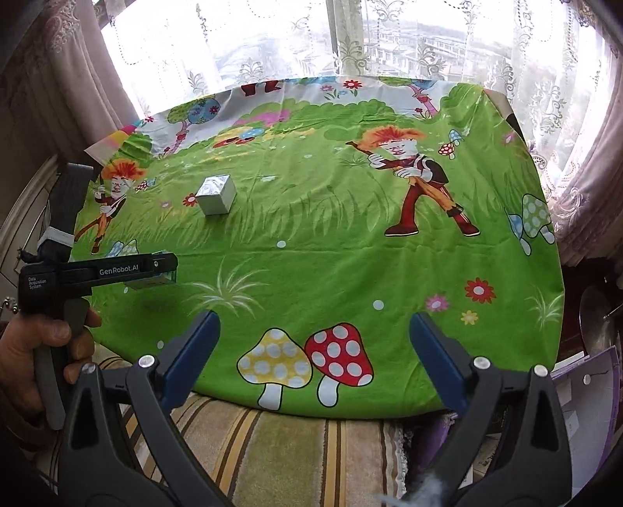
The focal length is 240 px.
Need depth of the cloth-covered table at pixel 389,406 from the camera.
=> I'd estimate 14.8 centimeters.
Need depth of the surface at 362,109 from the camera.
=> I'd estimate 43.8 centimeters.
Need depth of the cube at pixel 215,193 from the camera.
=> I'd estimate 28.1 centimeters.
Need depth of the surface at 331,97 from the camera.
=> I'd estimate 47.3 centimeters.
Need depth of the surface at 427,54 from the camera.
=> I'd estimate 40.0 centimeters.
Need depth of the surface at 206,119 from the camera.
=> I'd estimate 52.7 centimeters.
